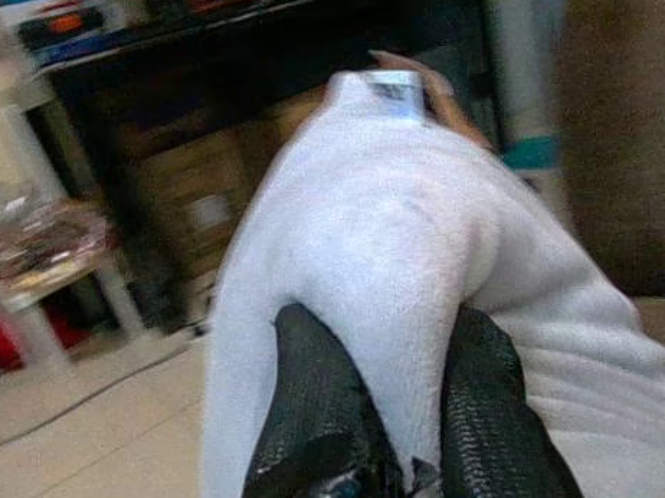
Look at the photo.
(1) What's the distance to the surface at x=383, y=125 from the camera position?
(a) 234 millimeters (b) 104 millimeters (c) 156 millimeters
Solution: c
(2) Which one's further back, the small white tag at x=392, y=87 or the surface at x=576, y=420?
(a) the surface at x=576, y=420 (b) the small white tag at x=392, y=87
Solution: b
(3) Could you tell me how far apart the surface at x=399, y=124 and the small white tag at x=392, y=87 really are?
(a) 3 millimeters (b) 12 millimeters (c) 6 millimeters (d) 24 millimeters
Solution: d
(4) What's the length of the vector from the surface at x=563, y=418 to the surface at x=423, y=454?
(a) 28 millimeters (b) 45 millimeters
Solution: b
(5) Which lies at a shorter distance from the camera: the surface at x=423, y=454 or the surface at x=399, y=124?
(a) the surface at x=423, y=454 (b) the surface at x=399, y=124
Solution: a
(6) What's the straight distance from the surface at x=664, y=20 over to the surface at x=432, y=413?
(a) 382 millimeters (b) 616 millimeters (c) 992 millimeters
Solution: a
